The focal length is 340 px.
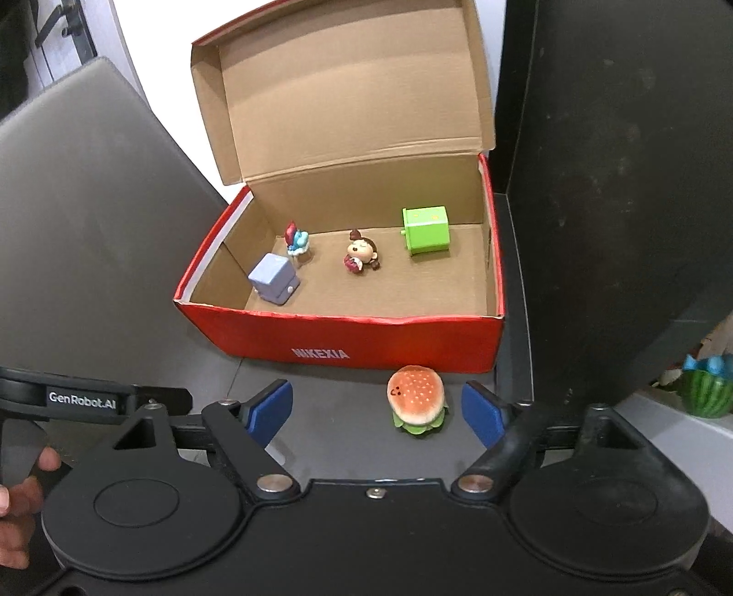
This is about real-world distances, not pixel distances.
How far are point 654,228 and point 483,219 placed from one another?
280 mm

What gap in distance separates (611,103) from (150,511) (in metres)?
0.264

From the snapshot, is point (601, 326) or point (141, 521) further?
point (601, 326)

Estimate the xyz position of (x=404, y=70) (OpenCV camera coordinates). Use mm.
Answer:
(28, -242, 290)

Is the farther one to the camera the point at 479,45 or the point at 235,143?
the point at 235,143

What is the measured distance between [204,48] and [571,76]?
0.400 m

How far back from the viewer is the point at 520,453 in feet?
0.214

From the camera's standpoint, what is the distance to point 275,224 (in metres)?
0.458

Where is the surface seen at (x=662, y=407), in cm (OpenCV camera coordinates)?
(17.4, 6.2, 14.7)

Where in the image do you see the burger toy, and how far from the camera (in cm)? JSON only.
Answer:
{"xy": [417, 401], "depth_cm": 26.7}

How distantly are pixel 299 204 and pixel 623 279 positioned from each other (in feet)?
1.243

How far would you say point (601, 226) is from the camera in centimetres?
17.8

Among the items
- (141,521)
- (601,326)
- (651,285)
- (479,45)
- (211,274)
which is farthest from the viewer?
(211,274)

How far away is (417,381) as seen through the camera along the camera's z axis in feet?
0.930

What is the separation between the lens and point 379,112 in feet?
1.060

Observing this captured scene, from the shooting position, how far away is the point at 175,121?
1.321ft

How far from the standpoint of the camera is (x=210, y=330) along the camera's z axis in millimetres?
318

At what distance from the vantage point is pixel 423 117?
0.317 meters
